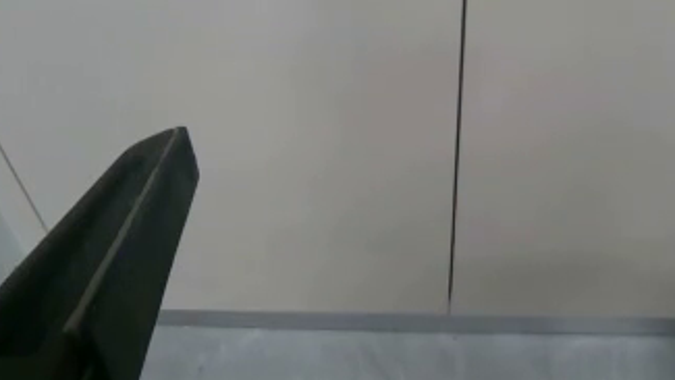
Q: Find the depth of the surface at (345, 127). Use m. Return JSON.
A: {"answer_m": 0.541}
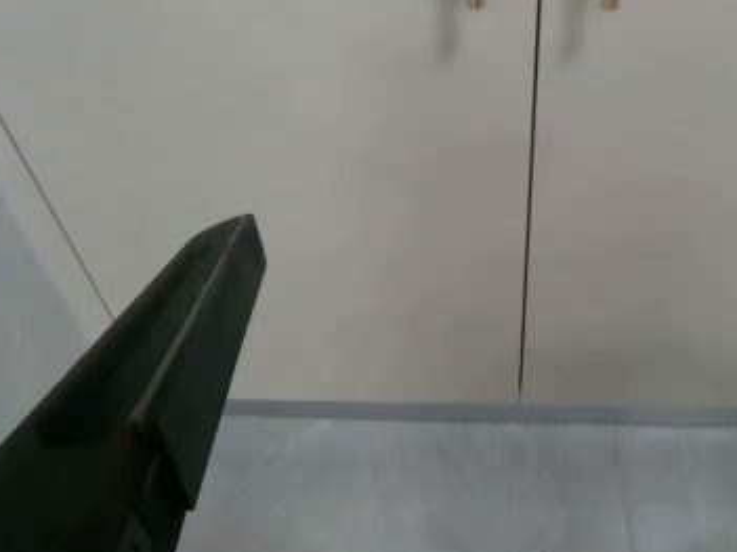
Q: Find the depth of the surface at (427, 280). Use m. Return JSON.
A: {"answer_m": 0.591}
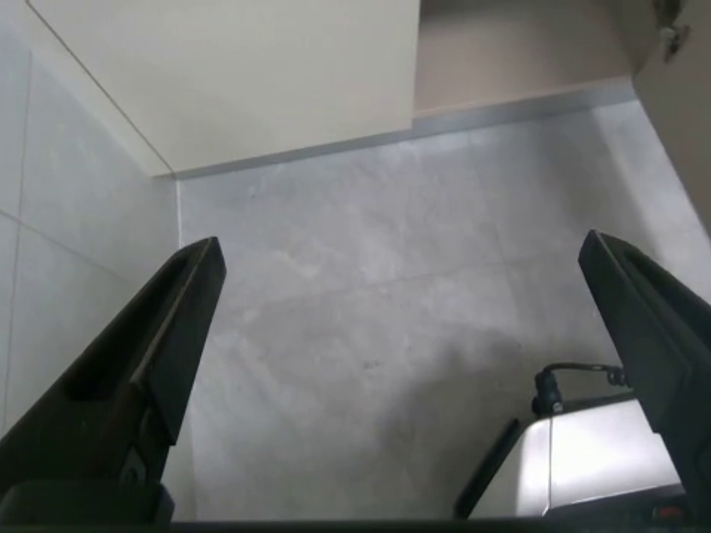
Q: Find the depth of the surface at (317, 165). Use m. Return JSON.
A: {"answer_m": 0.896}
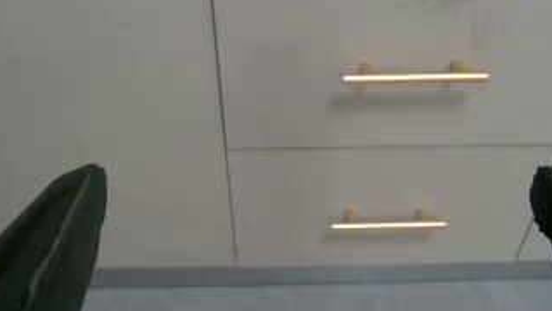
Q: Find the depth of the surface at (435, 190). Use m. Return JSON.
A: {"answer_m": 0.750}
